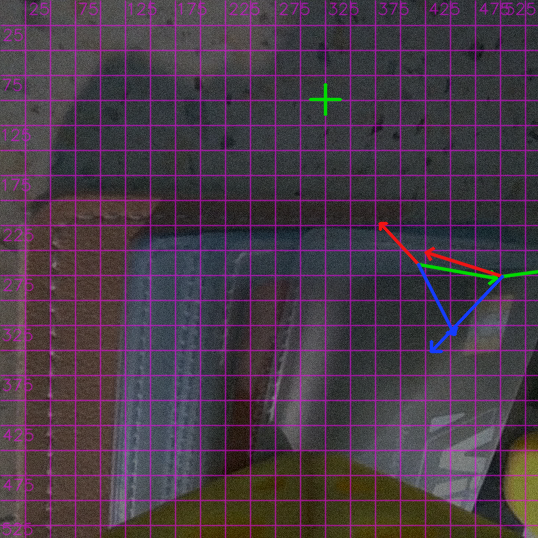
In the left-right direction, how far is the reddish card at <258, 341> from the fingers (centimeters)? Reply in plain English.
The side offset from the fingertips to the reddish card at <258, 341> works out to 0.7 centimetres left.
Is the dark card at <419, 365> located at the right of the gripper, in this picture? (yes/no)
Yes.
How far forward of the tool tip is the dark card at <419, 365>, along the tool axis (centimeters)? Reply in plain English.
The approach-axis offset between the TCP and the dark card at <419, 365> is 1.3 centimetres.
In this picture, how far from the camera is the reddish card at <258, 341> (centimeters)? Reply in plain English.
The estimated depth of the reddish card at <258, 341> from the camera is 8.3 centimetres.
